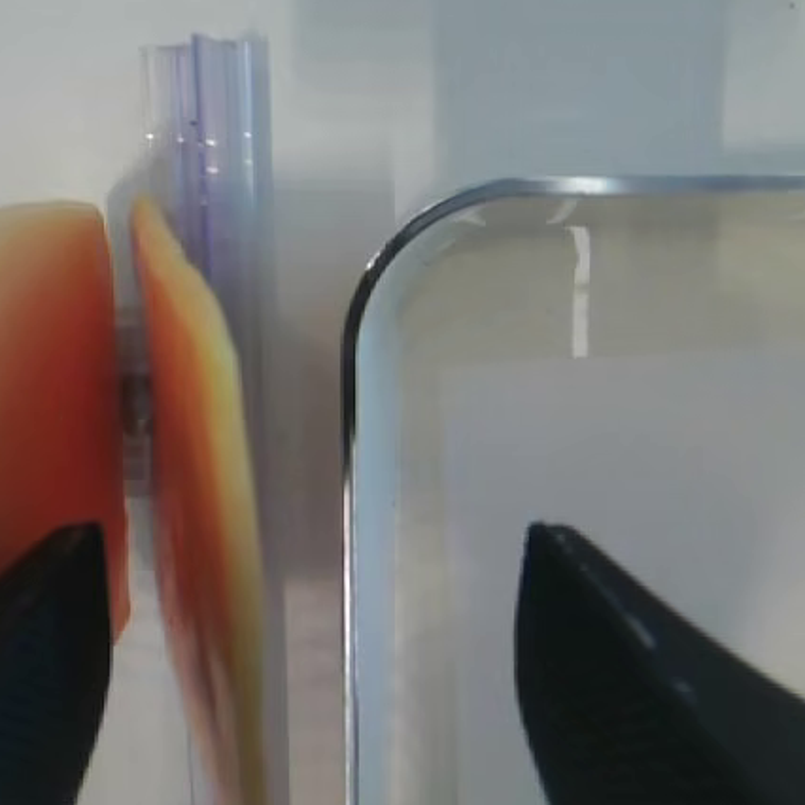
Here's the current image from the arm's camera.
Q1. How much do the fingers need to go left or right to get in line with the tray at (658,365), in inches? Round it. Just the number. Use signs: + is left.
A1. -3

